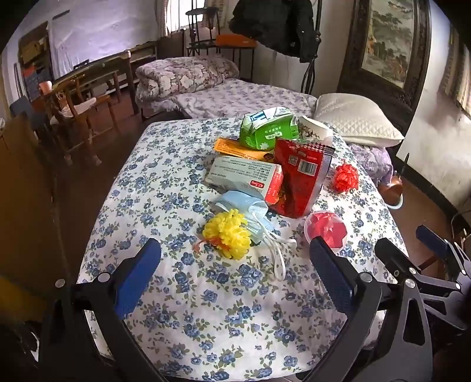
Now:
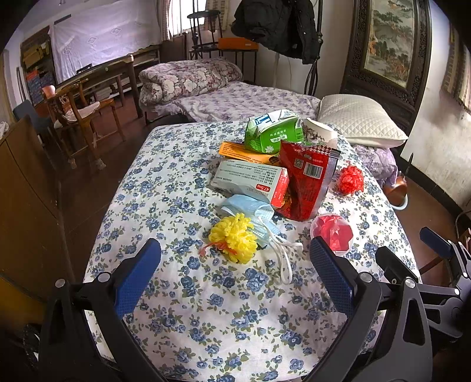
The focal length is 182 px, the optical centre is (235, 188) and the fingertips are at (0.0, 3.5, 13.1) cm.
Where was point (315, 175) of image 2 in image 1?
[309, 172]
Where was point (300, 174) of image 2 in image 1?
[295, 171]
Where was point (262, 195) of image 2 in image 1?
[256, 191]
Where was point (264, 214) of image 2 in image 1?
[258, 210]
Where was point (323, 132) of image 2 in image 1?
[319, 130]
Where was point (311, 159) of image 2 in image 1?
[305, 156]
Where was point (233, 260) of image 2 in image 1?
[227, 256]
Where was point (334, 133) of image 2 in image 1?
[329, 131]
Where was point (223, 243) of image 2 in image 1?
[216, 239]
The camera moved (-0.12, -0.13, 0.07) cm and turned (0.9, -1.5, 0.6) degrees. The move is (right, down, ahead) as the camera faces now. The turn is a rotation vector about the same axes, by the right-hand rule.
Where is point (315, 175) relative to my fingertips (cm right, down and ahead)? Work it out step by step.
Match in image 1: (309, 172)
Lens distortion: small
Corrected for the turn = (309, 172) rotated by (-0.9, 1.5, -0.6) degrees = (314, 174)
Shift in x = 314 - 315 = -1 px, too small to triangulate
Depth ≈ 18.0 cm
Right of the camera ≈ 8.5 cm
Down from the camera ≈ -1.4 cm
Offset = (right, down, depth) - fingertips = (8.5, -1.4, 18.0) - (0.0, 3.5, 13.1) = (8.5, -4.9, 4.9) cm
Between the fingers? no
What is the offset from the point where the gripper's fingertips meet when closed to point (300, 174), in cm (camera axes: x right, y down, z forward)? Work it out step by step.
Match in image 1: (295, 171)
Lens distortion: small
Corrected for the turn = (295, 171) rotated by (-0.9, 1.5, -0.6) degrees = (300, 173)
Shift in y = 173 - 174 = -1 px, too small to triangulate
Depth ≈ 19.0 cm
Right of the camera ≈ 7.1 cm
Down from the camera ≈ -1.5 cm
Offset = (right, down, depth) - fingertips = (7.1, -1.5, 19.0) - (0.0, 3.5, 13.1) = (7.1, -5.0, 5.9) cm
Between the fingers? no
